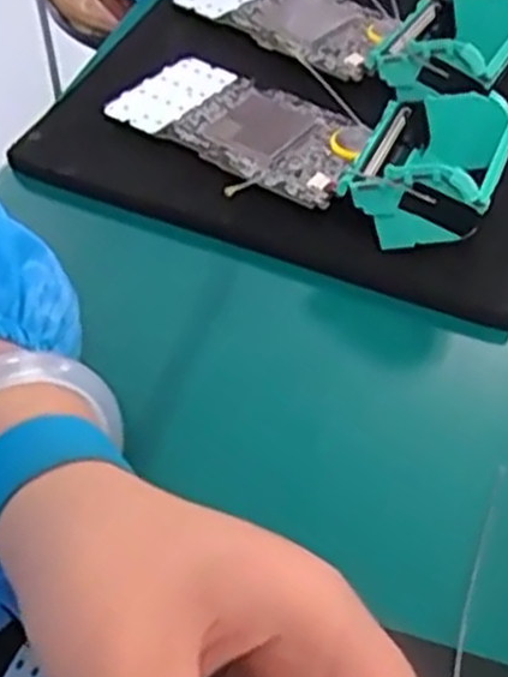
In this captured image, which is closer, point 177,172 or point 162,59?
point 177,172

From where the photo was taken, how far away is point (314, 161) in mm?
398

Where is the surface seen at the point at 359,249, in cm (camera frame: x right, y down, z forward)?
(4.7, -4.0, 37.8)

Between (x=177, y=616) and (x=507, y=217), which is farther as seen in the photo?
(x=507, y=217)

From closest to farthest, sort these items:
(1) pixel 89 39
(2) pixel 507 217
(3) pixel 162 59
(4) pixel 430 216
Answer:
1. (4) pixel 430 216
2. (2) pixel 507 217
3. (3) pixel 162 59
4. (1) pixel 89 39

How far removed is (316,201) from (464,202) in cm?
6.9

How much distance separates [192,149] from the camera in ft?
1.353

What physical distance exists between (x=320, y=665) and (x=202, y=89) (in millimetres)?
336

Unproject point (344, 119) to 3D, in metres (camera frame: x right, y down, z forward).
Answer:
(0.044, -0.106, 0.414)

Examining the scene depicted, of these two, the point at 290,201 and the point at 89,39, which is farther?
the point at 89,39

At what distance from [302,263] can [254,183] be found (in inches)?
1.69

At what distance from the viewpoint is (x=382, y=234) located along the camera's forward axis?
1.222 ft

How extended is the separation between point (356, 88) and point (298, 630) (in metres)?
0.317

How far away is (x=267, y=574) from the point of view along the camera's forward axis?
0.621ft

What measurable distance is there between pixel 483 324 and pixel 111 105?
213 millimetres

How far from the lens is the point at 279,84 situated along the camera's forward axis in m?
0.444

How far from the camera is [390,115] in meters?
0.399

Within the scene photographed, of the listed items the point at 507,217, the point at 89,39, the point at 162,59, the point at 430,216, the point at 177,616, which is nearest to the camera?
the point at 177,616

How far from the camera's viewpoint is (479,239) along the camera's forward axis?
15.23 inches

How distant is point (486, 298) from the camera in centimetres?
36.2

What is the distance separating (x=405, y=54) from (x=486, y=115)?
55mm

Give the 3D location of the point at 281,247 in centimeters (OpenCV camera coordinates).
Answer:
(1.3, -4.1, 38.8)

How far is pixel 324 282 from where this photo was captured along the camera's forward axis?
1.246 feet
